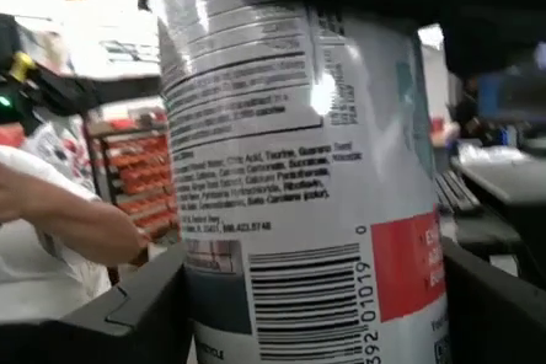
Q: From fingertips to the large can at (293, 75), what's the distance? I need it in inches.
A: 2.2
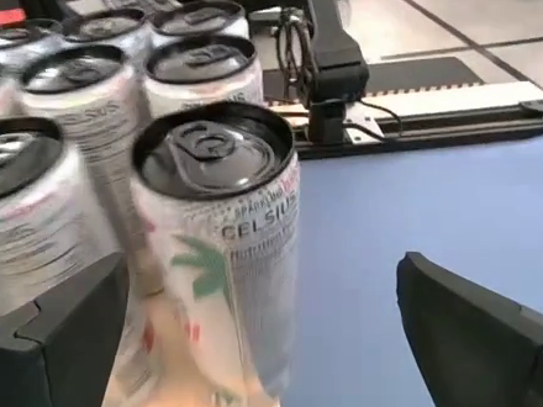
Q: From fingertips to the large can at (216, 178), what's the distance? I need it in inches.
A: 1.6
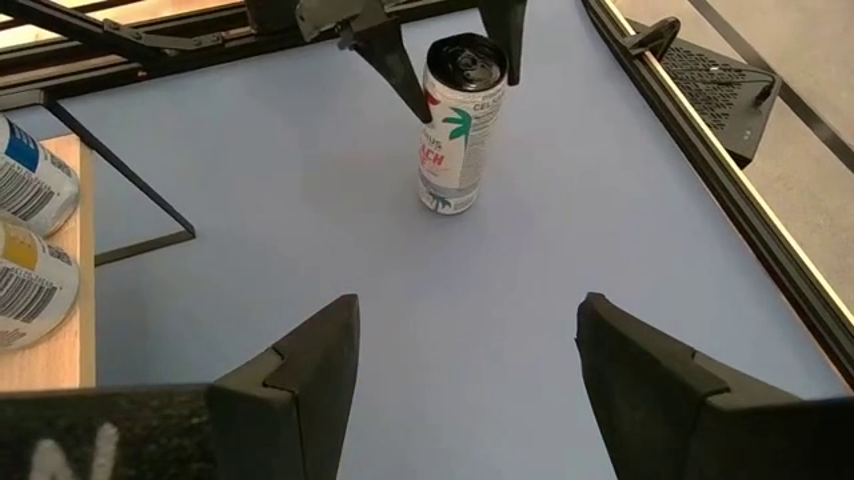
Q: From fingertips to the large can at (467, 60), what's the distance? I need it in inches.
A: 9.2
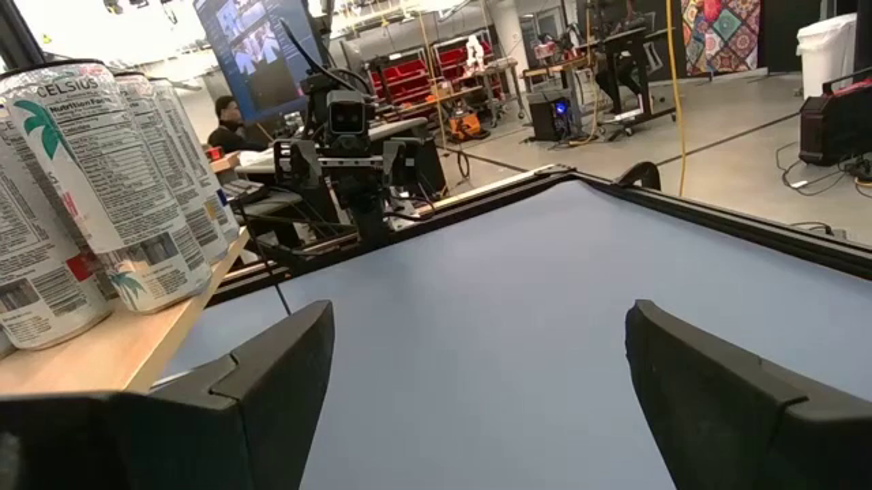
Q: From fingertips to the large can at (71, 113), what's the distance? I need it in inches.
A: 10.8
